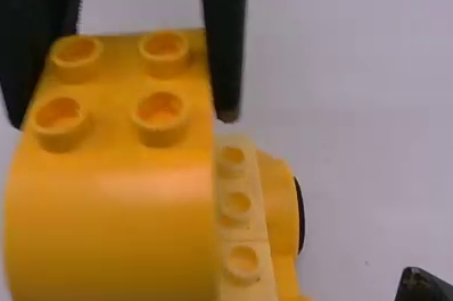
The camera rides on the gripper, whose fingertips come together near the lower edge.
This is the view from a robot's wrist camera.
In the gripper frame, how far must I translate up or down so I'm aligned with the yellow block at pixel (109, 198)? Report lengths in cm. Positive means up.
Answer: 3.5
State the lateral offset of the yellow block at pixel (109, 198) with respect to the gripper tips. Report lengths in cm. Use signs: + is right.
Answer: -1.0
